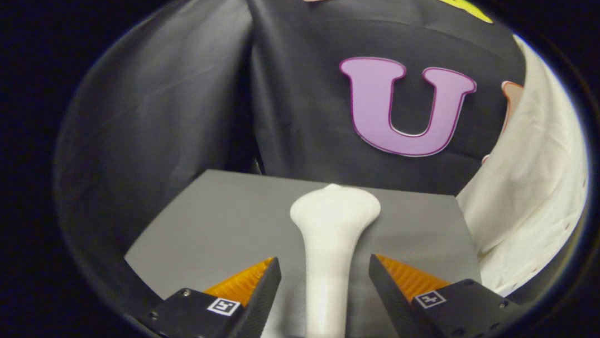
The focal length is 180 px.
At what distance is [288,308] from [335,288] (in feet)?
0.205

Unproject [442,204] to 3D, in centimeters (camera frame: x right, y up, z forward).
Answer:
(22.2, -6.0, 21.7)

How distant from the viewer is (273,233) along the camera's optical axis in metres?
0.227

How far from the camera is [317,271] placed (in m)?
0.135

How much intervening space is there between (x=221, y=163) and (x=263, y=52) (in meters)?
0.325

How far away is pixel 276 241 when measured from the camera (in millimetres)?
215

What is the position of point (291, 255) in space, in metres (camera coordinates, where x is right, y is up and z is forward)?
(-0.013, -0.115, 0.193)

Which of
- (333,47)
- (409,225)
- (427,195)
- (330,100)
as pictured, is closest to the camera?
(409,225)

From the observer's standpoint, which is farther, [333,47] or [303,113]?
[303,113]

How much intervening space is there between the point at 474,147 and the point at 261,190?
53.6 centimetres

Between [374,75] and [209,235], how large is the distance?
47.9 centimetres

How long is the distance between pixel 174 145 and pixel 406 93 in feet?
1.786

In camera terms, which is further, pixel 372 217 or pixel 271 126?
pixel 271 126

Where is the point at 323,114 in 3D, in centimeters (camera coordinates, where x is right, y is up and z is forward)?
(5.7, 16.3, 45.2)

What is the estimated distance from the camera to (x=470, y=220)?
0.157m

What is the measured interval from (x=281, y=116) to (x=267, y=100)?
0.204 ft

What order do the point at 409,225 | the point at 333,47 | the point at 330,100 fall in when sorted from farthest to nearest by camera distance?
the point at 330,100
the point at 333,47
the point at 409,225

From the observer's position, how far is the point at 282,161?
20.83 inches

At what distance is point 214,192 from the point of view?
330 mm

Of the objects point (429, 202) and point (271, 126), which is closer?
point (429, 202)

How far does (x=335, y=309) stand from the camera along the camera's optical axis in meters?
0.100

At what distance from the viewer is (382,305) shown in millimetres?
113

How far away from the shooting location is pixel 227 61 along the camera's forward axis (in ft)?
1.038
